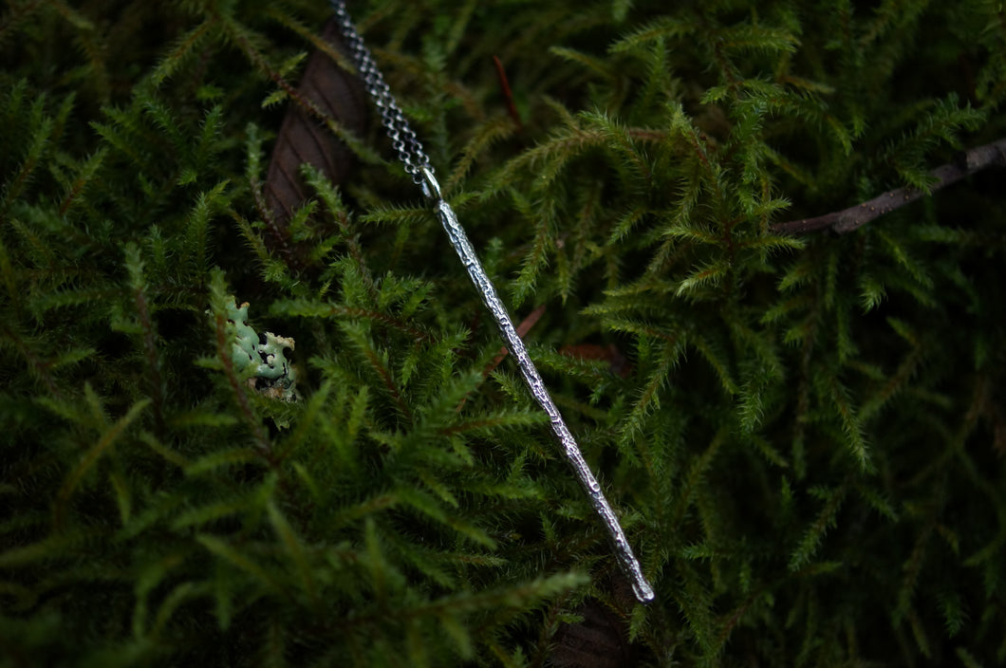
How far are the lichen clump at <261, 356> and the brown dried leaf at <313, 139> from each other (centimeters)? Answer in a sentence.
The distance separating the lichen clump at <261, 356> and the brown dried leaf at <313, 139> is roughly 2.4 cm.
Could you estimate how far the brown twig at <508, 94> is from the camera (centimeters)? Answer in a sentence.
Along the camera's viewing axis, the brown twig at <508, 94> is 9.1 cm out.
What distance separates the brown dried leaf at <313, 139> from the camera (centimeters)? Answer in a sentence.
The brown dried leaf at <313, 139> lies at roughly 8.6 cm from the camera.
